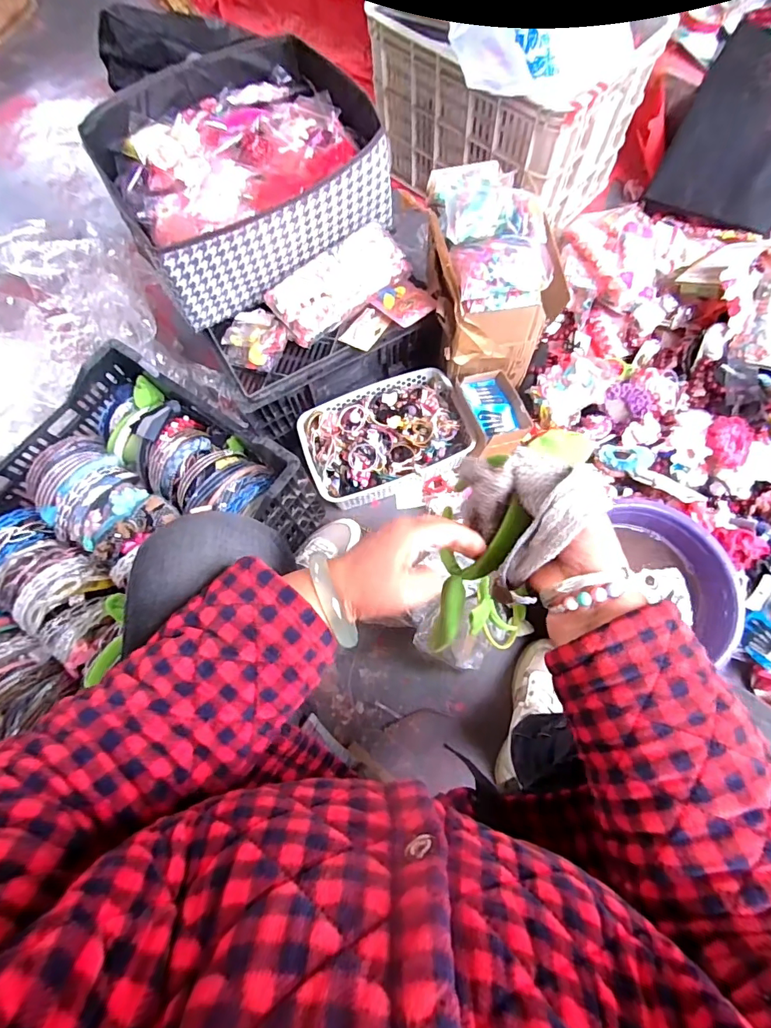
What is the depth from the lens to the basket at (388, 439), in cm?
84.4
